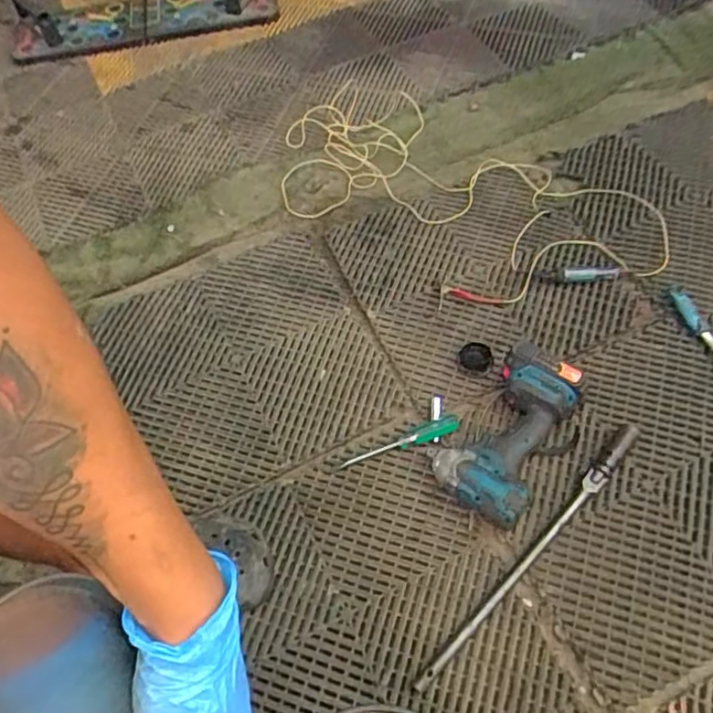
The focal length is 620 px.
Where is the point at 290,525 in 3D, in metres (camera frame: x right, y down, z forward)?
(-0.090, 0.230, 0.852)

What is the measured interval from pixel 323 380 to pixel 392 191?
407mm

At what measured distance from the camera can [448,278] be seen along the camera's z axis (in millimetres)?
1024

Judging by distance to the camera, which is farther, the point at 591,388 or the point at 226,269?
the point at 226,269

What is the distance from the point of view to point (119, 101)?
1.384 meters

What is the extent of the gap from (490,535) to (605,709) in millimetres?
225

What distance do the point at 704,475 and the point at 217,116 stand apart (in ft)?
3.647

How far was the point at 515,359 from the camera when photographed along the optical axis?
0.867 metres

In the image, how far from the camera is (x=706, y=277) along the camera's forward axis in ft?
3.189

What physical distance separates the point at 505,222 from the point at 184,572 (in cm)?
89.0

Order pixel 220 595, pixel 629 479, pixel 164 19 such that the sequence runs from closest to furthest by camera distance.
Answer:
pixel 220 595
pixel 629 479
pixel 164 19

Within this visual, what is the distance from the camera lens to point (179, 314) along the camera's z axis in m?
1.044

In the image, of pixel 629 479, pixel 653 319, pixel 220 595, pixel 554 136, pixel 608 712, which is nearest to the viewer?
pixel 220 595

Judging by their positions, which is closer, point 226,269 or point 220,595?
point 220,595

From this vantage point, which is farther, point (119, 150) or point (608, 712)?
point (119, 150)

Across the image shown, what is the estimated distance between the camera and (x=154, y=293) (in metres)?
1.070

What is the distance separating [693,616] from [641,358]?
35.5cm

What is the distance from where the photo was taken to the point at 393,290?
103.5cm

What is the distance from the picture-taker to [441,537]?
0.818 meters

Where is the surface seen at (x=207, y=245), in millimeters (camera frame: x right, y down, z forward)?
(-273, -203, 1141)

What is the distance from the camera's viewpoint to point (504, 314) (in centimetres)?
97.6

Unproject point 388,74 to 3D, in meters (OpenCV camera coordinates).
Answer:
(0.064, -0.574, 1.270)

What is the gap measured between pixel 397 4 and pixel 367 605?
4.298 feet
